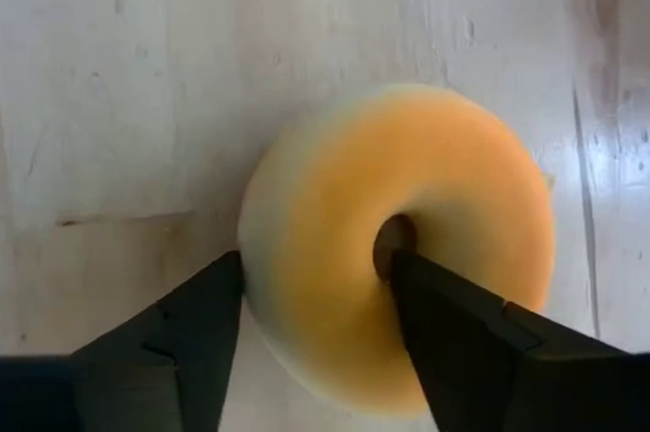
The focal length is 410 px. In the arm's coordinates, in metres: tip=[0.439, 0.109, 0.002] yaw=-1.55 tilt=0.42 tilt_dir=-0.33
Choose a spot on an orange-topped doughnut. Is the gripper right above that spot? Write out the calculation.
Orange-topped doughnut: pixel (402, 231)
Going straight down, the gripper lands at: (327, 274)
Error right in the image ≈ 0.020 m
Error up in the image ≈ 0.012 m
Image right, in the arm's axes = (cos(yaw), sin(yaw)) = (cos(-1.55), sin(-1.55)) = (0.021, -1.000)
Image up, in the arm's axes = (-sin(yaw), cos(yaw)) = (1.000, 0.021)
Move = error right · image right + error up · image up = 0.020 · (0.021, -1.000) + 0.012 · (1.000, 0.021) = (0.012, -0.020) m
Target = tip + move = (0.439, 0.109) + (0.012, -0.020) = (0.451, 0.089) m
Length of the move = √(0.012² + (-0.020)²) = 0.023 m
Lined up (within 0.02 m)? 0.023 ≥ 0.02, so no
